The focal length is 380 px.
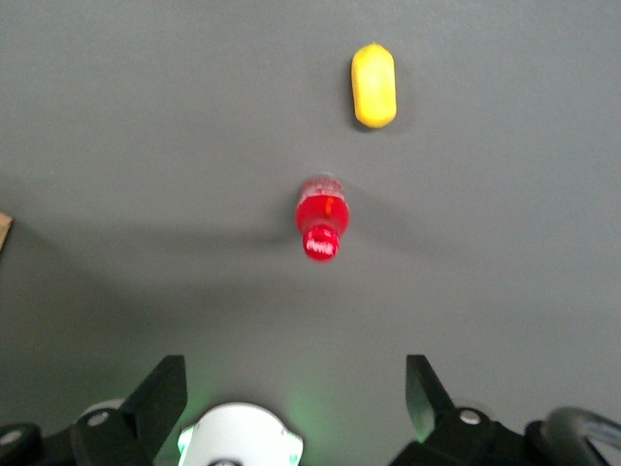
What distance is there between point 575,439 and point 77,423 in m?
0.120

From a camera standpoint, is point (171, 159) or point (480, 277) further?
point (480, 277)

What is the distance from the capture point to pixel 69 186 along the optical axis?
455 mm

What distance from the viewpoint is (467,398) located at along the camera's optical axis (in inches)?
21.75

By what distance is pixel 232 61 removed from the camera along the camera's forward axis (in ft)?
1.347

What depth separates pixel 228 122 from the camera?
43.1cm

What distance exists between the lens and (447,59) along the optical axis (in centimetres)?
40.9

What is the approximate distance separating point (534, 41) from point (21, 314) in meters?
0.726

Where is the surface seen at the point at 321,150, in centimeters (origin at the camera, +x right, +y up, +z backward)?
(0.8, 9.7, -44.0)

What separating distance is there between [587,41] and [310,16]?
0.303 metres

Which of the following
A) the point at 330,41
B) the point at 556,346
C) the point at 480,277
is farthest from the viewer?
the point at 556,346

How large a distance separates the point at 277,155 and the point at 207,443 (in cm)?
40.2

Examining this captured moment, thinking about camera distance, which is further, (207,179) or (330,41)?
(207,179)

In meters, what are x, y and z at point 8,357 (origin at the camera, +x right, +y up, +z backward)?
(-0.440, -0.178, -0.532)

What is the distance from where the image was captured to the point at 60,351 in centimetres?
52.9

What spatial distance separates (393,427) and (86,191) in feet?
1.784

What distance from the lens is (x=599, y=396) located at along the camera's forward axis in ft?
1.812

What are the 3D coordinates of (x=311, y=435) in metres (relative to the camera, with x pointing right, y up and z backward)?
(-0.005, -0.313, -0.575)

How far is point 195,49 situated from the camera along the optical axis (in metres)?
0.407

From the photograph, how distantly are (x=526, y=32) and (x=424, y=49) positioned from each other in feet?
0.362

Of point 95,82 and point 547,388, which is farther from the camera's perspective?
point 547,388

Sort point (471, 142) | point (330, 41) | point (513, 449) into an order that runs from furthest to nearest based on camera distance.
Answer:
point (471, 142)
point (330, 41)
point (513, 449)

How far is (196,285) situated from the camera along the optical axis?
495mm
